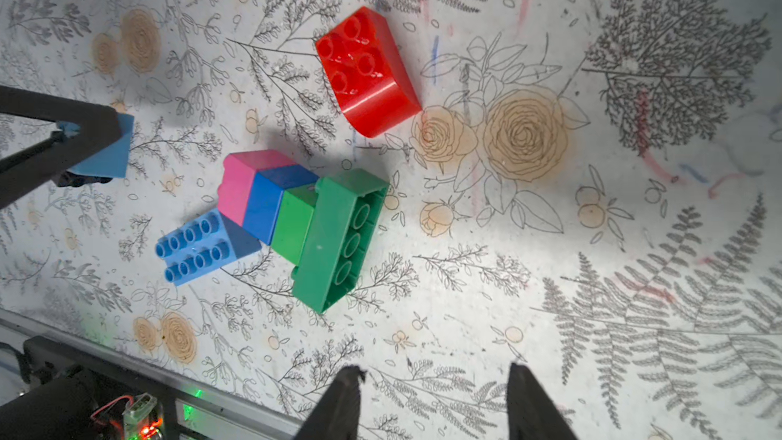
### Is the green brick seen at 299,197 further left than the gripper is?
yes

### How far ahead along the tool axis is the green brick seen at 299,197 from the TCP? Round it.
9 centimetres

